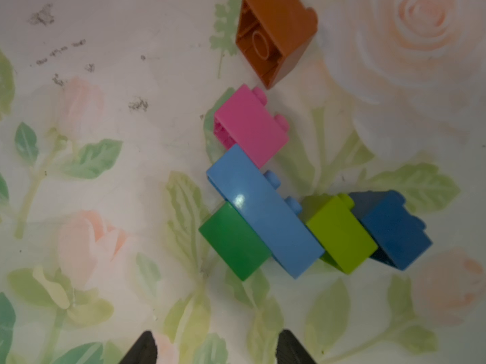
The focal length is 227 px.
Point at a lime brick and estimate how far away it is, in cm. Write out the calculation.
Position in the image: (340, 231)
Edges: (318, 240), (357, 219)
Size in the image = √((357 − 318)² + (240 − 219)²) = 44 px
Physical size ≈ 2.2 cm
Depth = focal length × physical size ÷ size in the image = 227 × 2.2 ÷ 44 = 11.4 cm
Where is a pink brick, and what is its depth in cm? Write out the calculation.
Position in the image: (248, 124)
Edges: (228, 99), (280, 149)
Size in the image = √((280 − 228)² + (149 − 99)²) = 72 px
Physical size ≈ 3.4 cm
Depth = focal length × physical size ÷ size in the image = 227 × 3.4 ÷ 72 = 10.7 cm
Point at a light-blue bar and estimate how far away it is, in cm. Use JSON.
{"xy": [263, 212], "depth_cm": 11.3}
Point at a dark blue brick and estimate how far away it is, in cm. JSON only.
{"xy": [395, 228], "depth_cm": 11.3}
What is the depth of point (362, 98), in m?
0.138
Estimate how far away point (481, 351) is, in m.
0.153
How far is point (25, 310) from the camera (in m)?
0.144
